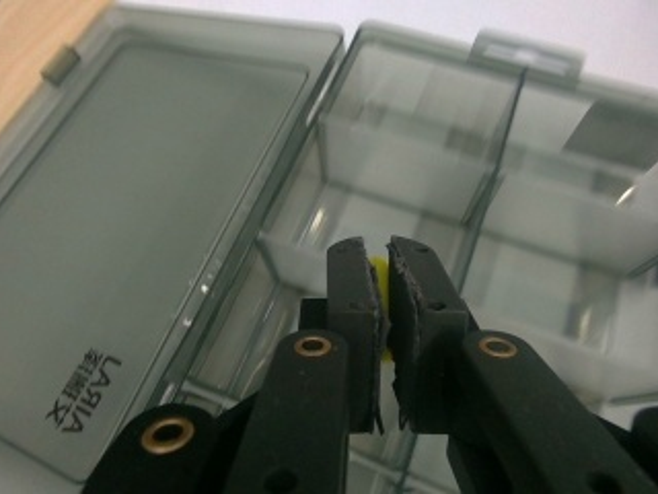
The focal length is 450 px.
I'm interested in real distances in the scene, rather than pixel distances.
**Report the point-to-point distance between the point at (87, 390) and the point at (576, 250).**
About 7.1 inches

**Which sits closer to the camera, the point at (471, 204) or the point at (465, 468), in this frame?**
The point at (465, 468)

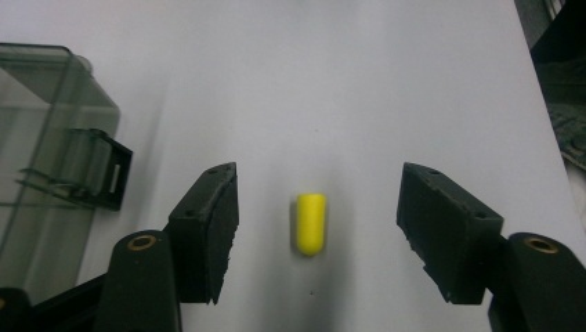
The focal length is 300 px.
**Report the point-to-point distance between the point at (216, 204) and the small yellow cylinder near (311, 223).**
About 2.4 inches

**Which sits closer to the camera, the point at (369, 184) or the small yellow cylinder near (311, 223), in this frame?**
The small yellow cylinder near (311, 223)

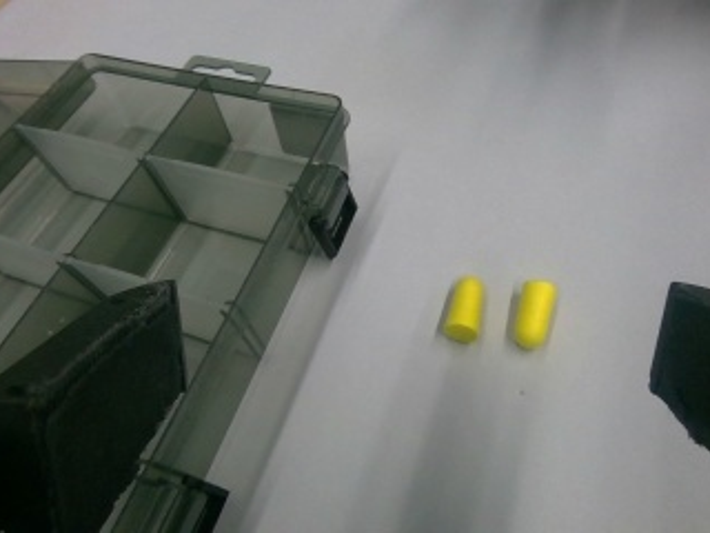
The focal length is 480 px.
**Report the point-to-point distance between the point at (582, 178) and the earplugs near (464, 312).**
About 3.8 inches

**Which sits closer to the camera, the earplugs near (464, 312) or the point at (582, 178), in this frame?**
The earplugs near (464, 312)

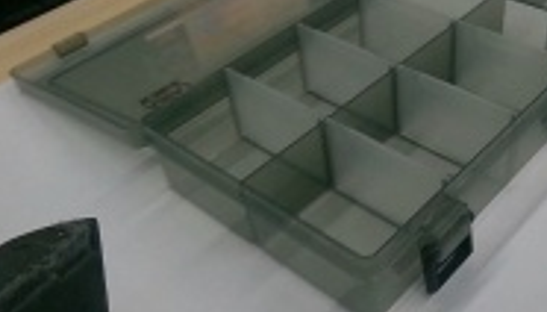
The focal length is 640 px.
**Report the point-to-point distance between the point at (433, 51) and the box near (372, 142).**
About 3.4 inches

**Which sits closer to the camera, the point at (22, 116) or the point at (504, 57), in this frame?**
The point at (504, 57)

